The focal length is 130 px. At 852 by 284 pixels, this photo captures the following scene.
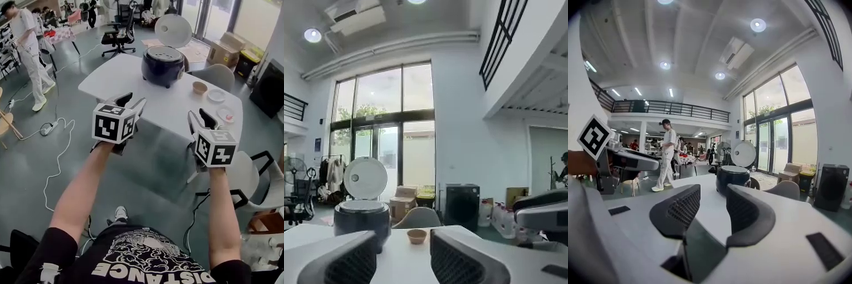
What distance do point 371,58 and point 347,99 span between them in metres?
1.753

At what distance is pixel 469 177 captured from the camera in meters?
3.440

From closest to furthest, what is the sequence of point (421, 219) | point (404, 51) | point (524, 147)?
1. point (421, 219)
2. point (524, 147)
3. point (404, 51)

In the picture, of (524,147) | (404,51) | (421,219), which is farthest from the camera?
(404,51)

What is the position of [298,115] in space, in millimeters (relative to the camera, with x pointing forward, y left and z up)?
(4025, 4932, 1320)

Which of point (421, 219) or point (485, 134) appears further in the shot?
point (485, 134)

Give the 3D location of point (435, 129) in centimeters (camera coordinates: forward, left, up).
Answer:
(379.3, -25.7, 35.6)

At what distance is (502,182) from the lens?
131.52 inches

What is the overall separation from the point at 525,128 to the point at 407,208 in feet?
12.543

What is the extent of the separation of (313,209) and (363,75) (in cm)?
494.9

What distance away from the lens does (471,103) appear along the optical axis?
382.6 cm

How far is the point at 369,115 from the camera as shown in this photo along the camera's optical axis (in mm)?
4309

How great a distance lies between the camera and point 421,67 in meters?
4.534

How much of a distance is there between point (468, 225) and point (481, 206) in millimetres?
579

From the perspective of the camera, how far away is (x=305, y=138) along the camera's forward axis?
4.092 metres

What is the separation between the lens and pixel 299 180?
10.868 ft

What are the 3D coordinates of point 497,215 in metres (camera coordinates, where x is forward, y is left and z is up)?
(2.587, -1.621, -1.521)

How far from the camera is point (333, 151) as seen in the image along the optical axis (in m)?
4.207

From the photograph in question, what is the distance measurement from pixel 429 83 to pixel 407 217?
13.514ft

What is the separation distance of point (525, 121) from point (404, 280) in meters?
4.511

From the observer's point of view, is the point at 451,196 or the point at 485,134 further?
the point at 485,134

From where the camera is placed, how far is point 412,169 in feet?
12.672
